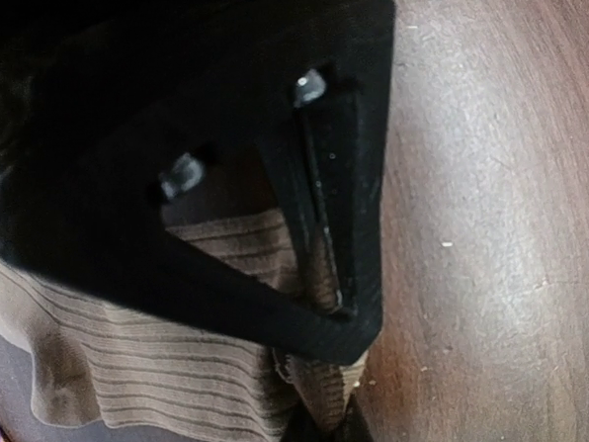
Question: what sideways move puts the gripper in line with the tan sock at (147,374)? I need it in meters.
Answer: Probably 0.069 meters to the left.

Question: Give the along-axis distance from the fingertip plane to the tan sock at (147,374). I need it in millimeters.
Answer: 13 millimeters from the fingertips.

